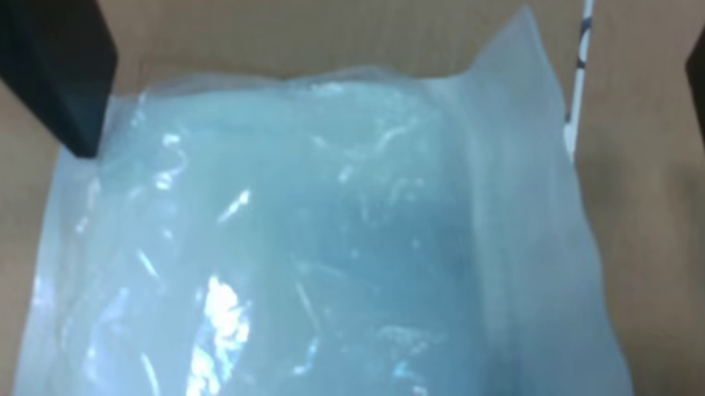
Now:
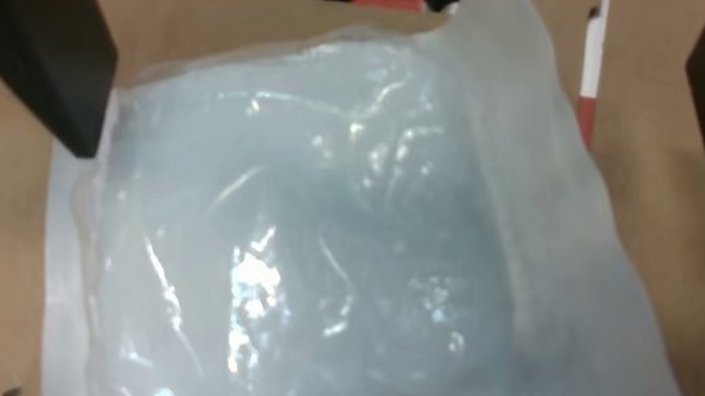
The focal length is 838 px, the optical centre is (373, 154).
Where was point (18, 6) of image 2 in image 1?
on the gripper
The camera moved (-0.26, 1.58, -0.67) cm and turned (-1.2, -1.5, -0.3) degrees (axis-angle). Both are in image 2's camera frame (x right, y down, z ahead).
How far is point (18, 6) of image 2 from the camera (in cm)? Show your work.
Same point in image 1: it moves with the camera, so can't triangulate
Depth by eye ≈ 8.9 cm
